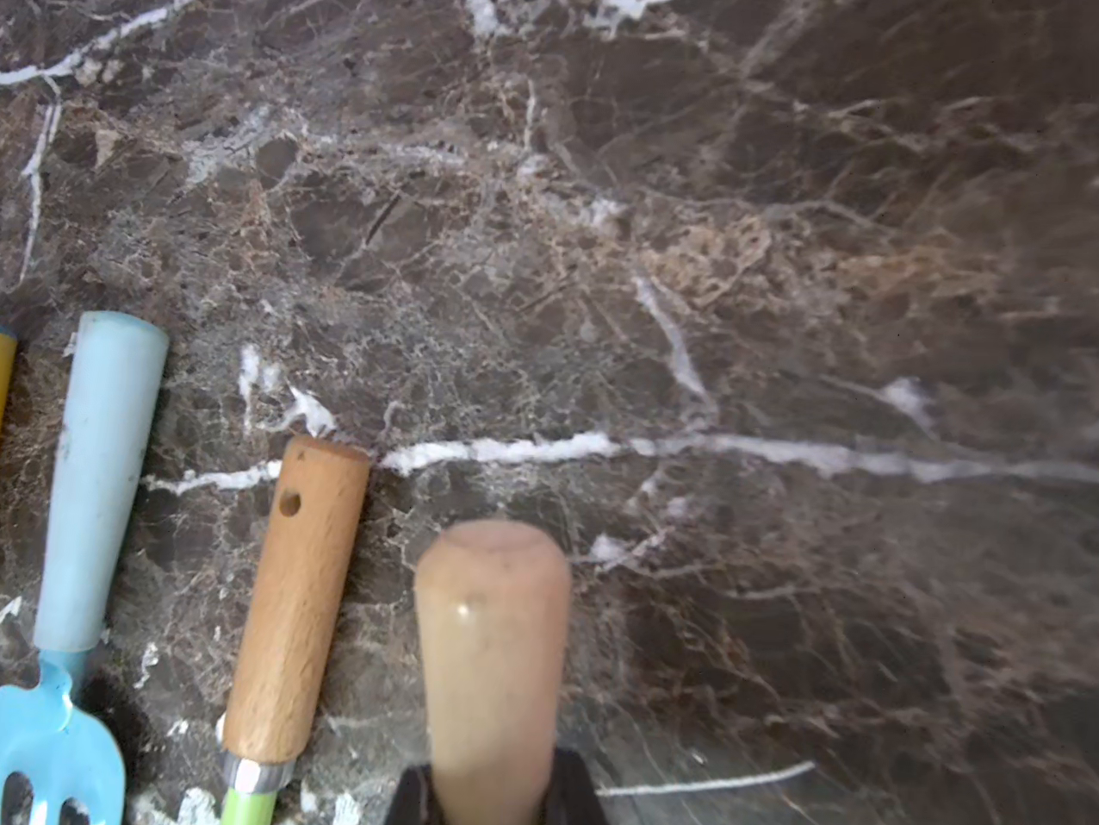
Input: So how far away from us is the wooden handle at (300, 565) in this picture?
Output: 15 centimeters
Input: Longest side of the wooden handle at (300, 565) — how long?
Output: 8 centimeters
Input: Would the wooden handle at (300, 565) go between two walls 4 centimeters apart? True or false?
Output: true
